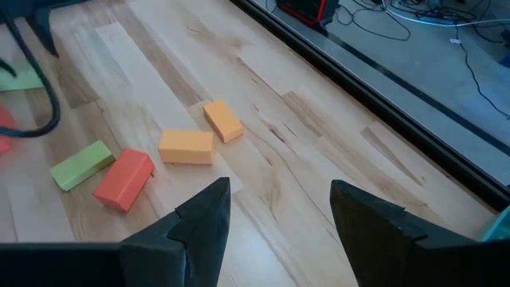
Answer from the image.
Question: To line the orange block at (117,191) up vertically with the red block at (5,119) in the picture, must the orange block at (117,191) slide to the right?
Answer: No

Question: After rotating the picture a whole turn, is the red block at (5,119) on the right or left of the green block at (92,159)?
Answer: Left

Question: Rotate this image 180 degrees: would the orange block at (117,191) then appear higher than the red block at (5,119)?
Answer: Yes

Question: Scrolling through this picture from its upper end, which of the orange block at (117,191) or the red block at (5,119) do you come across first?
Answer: The red block

